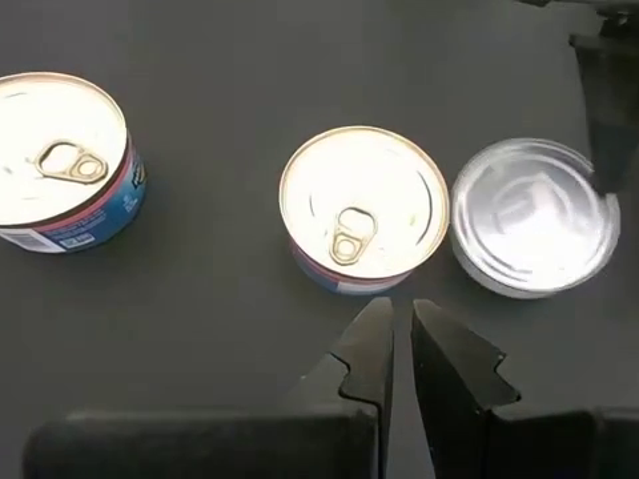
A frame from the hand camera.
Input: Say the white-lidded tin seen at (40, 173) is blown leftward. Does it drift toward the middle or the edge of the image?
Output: The edge
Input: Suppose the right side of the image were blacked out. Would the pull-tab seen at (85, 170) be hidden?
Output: No
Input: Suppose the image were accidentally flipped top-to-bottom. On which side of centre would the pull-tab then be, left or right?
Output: Left
